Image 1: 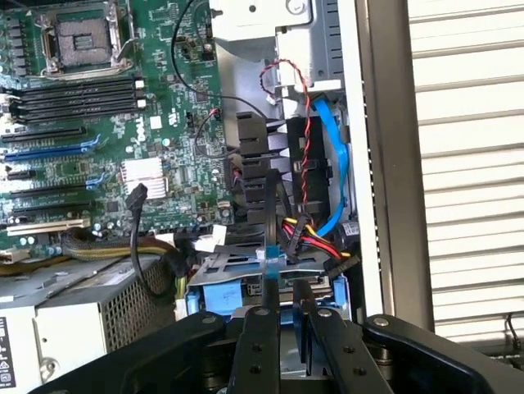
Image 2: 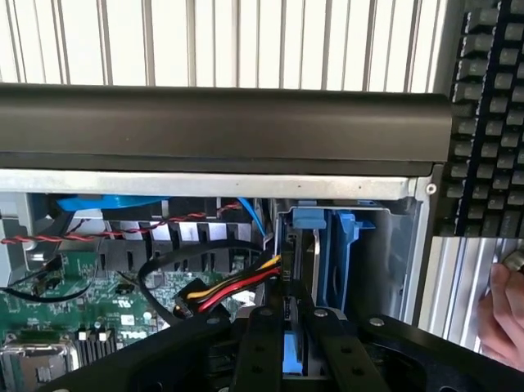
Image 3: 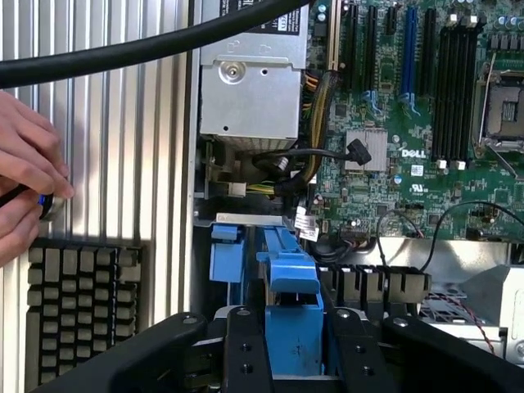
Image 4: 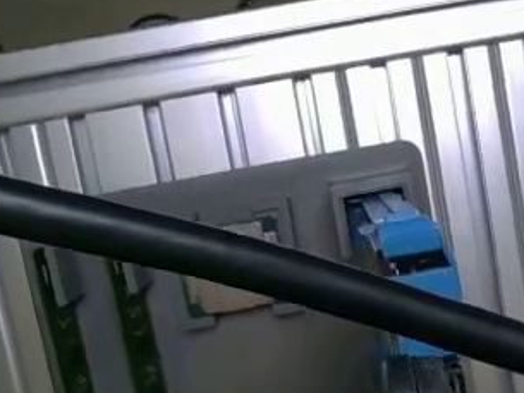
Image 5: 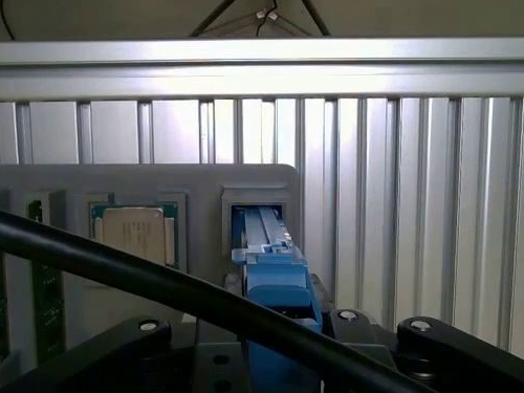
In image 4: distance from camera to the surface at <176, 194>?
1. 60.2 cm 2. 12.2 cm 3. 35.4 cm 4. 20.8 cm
3
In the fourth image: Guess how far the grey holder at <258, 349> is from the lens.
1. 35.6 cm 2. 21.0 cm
1
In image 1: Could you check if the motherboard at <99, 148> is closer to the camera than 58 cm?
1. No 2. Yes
2
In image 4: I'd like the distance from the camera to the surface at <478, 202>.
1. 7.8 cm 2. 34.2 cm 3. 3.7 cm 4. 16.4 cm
2
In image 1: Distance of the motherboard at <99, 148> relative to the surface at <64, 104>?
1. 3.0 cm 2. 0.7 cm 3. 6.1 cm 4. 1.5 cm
3
